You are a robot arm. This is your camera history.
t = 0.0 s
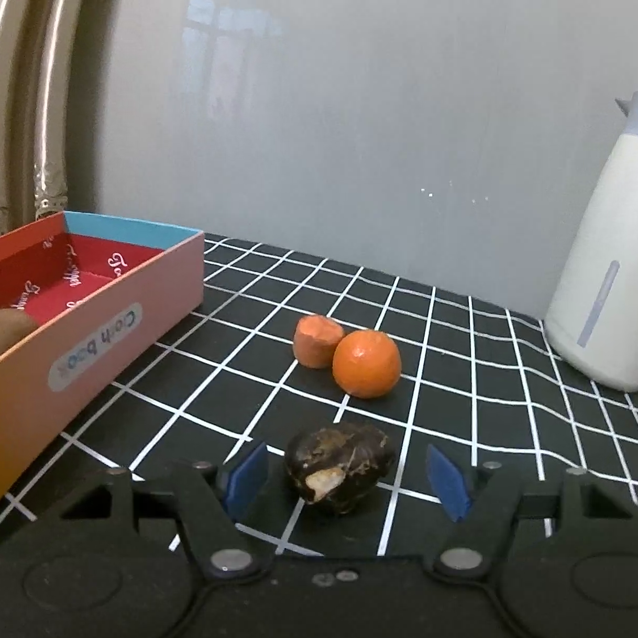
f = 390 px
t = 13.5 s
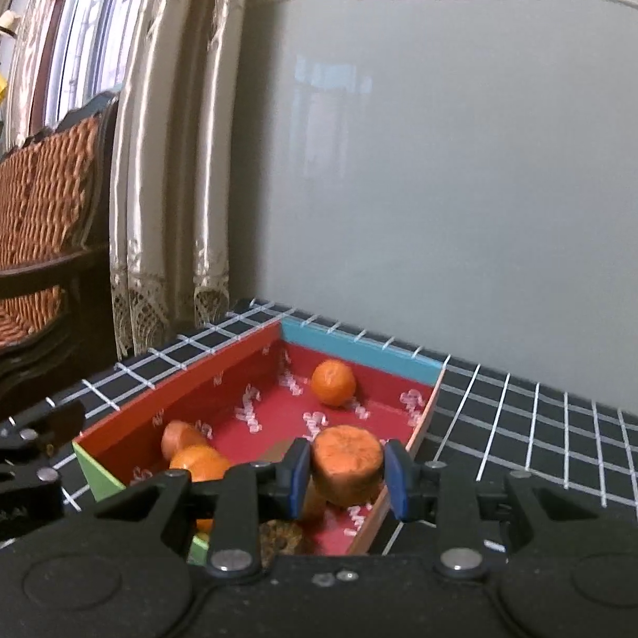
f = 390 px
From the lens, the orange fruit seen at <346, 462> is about 12.1 centimeters away.
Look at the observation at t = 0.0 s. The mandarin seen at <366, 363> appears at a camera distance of 21.2 centimeters.
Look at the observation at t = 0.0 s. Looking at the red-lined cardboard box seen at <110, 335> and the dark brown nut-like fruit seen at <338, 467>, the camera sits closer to the dark brown nut-like fruit.
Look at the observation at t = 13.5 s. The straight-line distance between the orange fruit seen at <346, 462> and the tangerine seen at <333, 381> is 21.6 centimeters.
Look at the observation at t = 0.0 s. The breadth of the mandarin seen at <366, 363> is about 3.8 centimeters.
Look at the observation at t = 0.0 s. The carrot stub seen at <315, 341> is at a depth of 23.5 centimeters.
